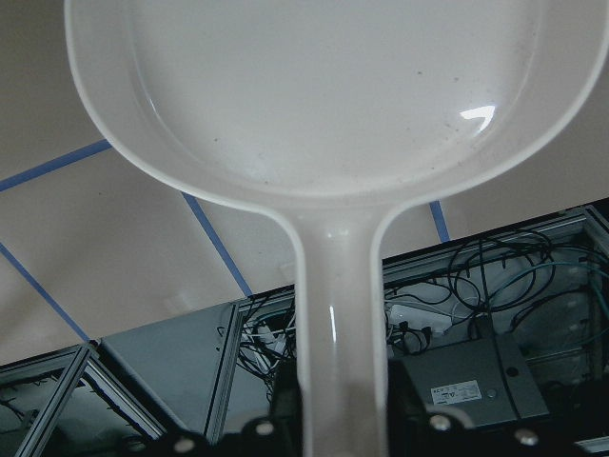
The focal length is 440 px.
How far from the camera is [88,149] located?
1.604ft

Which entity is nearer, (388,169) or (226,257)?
(388,169)

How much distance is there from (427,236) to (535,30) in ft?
1.12

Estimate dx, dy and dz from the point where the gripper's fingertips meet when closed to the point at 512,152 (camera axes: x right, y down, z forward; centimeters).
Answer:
(6.9, -8.8, 1.4)

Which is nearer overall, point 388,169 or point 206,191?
point 206,191

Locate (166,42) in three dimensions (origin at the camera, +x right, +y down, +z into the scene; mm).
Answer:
(-71, -94, 224)

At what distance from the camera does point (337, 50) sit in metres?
0.22

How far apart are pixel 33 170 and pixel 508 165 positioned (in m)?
0.52

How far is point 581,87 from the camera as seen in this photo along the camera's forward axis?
6.65 inches

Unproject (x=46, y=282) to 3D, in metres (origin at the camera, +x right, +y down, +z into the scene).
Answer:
(-0.362, 0.075, 0.614)

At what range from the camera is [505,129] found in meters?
0.20

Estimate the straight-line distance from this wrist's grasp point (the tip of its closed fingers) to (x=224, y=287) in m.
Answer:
0.46

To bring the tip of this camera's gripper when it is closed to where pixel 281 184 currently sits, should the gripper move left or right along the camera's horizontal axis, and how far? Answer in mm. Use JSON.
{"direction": "left", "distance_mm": 24}

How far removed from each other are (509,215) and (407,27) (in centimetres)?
34.4

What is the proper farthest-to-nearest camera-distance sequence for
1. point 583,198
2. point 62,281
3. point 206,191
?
point 62,281 → point 583,198 → point 206,191

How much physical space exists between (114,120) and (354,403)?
0.14 meters

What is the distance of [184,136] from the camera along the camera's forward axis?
0.22 metres

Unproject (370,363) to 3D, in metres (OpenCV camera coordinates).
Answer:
(0.020, 0.042, 0.140)

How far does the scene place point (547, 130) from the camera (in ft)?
0.55

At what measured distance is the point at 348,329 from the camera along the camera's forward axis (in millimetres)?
143

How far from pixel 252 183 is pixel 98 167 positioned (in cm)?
35.8

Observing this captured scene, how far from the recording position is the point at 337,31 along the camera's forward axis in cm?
22.4

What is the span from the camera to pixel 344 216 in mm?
158

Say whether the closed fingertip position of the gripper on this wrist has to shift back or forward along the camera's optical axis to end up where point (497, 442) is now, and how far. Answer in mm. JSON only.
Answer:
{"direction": "back", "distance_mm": 53}

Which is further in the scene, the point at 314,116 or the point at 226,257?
the point at 226,257

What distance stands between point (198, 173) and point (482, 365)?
0.96 meters

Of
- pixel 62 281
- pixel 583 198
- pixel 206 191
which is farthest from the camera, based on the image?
pixel 62 281
